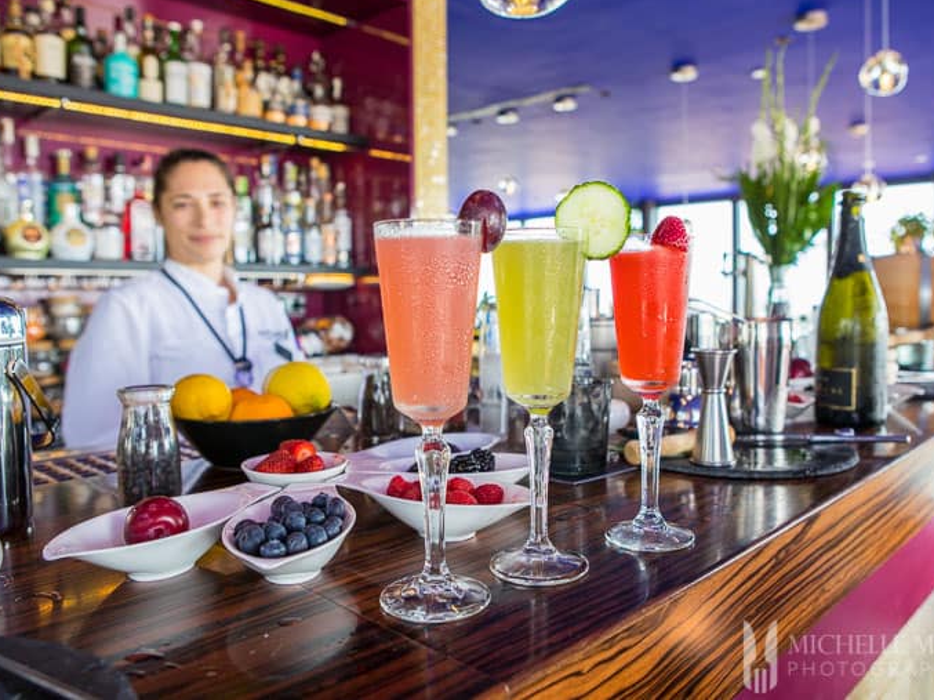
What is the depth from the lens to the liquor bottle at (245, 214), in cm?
325.0
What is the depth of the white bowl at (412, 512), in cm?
86.3
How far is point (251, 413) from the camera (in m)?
1.305
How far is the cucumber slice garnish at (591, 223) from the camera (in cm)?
90.0
